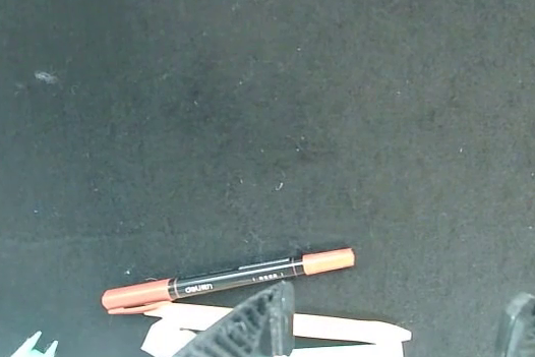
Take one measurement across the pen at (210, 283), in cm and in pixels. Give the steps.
Physical size: about 14.2 cm
Edge pixels: (103, 305), (354, 255)
Size in pixels = sqrt((354 - 103)^2 + (305 - 255)^2) = 256 px
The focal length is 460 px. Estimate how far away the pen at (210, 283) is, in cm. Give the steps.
Depth = focal length * physical size / size in pixels = 460 * 14.2 / 256 = 25.5 cm
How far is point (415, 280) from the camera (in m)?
0.243
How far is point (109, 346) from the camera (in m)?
0.271
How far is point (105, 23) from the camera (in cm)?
24.8
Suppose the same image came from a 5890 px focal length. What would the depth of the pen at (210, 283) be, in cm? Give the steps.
Depth = focal length * physical size / size in pixels = 5890 * 14.2 / 256 = 326.7 cm
